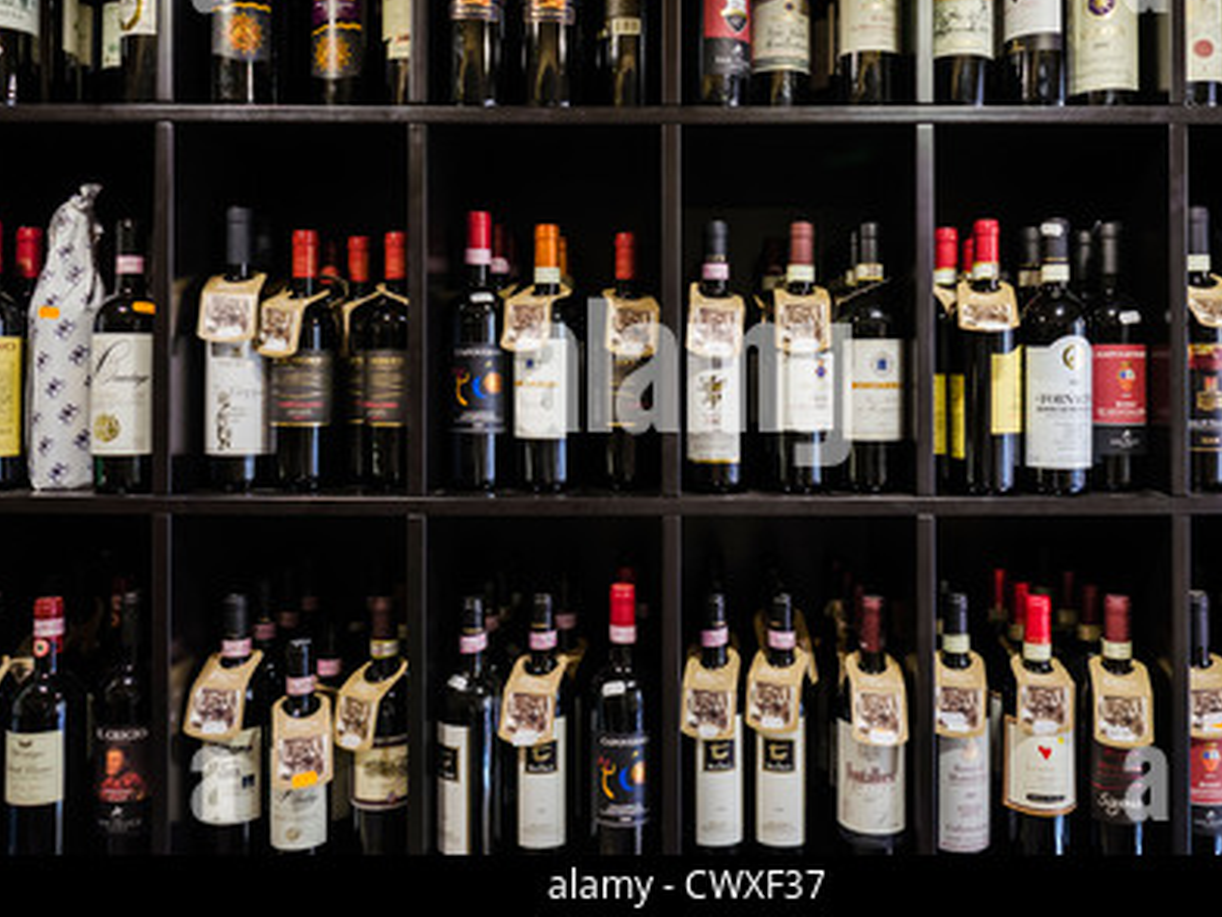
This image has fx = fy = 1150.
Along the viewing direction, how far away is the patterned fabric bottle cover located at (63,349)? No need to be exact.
51 in
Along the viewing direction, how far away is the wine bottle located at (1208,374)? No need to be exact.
50 in
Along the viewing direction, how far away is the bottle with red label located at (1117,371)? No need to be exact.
50 in
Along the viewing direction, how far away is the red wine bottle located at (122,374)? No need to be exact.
49 in
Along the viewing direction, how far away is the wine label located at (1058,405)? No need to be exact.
49 in
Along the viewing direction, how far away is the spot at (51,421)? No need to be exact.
50 in
